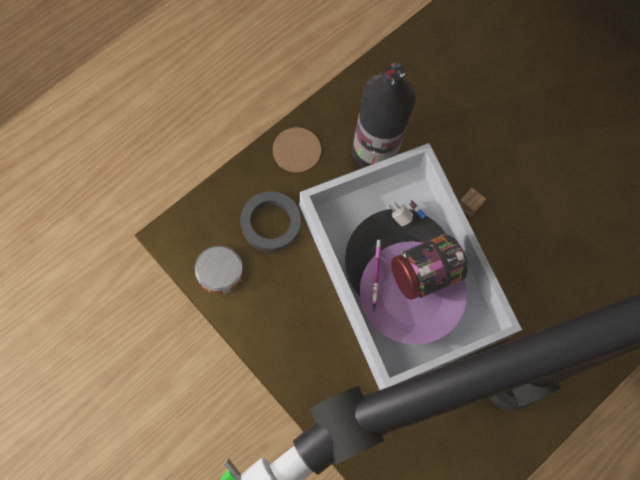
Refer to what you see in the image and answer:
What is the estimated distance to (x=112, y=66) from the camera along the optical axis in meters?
2.241

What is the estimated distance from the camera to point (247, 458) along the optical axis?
6.342ft

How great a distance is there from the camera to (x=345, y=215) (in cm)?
146.0

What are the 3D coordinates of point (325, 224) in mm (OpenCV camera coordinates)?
(10, -29, 1453)

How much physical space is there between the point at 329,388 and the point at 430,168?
0.447 meters

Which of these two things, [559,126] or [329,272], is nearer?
[329,272]

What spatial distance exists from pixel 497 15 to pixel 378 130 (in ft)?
1.598

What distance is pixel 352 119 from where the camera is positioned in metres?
1.523

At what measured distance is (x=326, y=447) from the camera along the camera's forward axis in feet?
3.275

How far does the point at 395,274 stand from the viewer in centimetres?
135.8

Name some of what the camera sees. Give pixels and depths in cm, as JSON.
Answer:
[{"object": "pen", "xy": [376, 274], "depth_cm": 138.5}, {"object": "jar", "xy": [429, 267], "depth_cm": 130.2}]

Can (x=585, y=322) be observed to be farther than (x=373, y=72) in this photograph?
No

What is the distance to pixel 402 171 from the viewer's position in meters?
1.483

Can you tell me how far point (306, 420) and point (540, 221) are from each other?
0.583 metres

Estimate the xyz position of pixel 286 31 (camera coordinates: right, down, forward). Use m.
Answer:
(-0.100, -0.624, 2.297)

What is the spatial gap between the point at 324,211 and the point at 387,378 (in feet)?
1.137

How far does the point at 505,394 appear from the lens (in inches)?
52.75

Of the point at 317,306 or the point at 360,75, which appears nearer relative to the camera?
the point at 317,306
